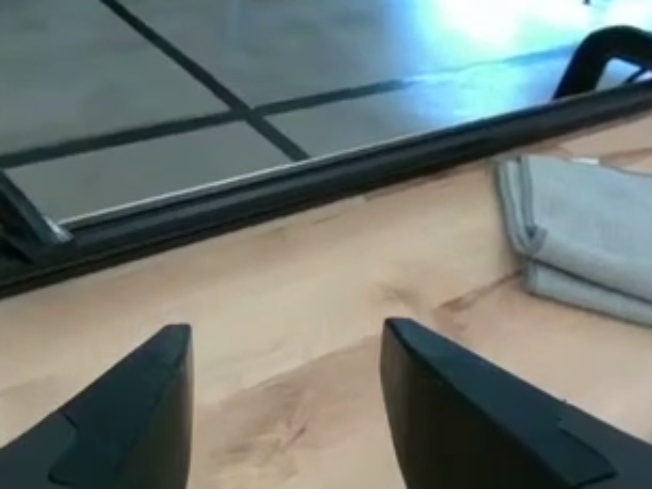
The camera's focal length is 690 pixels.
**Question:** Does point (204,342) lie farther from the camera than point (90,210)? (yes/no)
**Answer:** No.

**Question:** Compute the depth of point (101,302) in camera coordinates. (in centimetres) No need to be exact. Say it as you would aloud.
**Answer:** Thirty-one centimetres.

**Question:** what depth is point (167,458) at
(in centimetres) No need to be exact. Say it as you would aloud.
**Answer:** Eight centimetres.

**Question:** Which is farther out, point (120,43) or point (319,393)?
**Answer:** Point (120,43).

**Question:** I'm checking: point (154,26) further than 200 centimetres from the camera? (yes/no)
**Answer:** Yes.

